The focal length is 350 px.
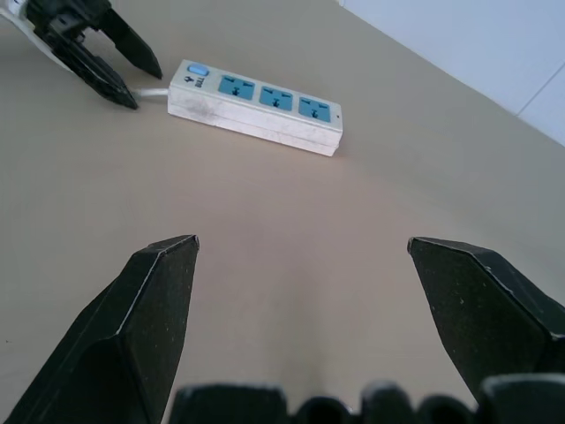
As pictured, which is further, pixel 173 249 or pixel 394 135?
pixel 394 135

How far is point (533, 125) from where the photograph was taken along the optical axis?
569mm

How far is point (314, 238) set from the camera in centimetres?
30.2

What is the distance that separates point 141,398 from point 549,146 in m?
0.719

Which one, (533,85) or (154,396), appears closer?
(154,396)

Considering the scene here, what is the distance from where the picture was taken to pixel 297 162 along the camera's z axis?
0.357 meters

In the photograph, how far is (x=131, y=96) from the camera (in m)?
0.328

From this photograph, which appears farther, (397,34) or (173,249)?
(397,34)

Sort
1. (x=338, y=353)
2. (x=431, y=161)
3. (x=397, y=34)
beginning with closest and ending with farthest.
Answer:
1. (x=338, y=353)
2. (x=431, y=161)
3. (x=397, y=34)

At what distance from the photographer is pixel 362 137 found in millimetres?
419

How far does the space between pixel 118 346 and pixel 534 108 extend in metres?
0.691

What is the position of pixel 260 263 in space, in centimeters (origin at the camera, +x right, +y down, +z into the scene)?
(-1.3, 4.0, 27.1)

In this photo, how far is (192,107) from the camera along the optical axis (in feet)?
1.117

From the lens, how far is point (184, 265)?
9.1 cm

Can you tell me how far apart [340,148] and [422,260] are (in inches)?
12.14

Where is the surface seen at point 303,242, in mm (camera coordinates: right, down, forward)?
(21, 26, 296)

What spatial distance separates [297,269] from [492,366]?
0.210 metres

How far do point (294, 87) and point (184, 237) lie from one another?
1.249ft

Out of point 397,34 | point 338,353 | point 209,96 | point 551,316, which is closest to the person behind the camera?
point 551,316

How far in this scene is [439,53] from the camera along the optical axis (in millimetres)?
602

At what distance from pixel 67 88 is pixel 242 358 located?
0.963 ft

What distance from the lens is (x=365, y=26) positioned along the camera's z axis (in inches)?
26.89

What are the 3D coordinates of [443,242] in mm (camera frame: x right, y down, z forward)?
(42, 8, 89)
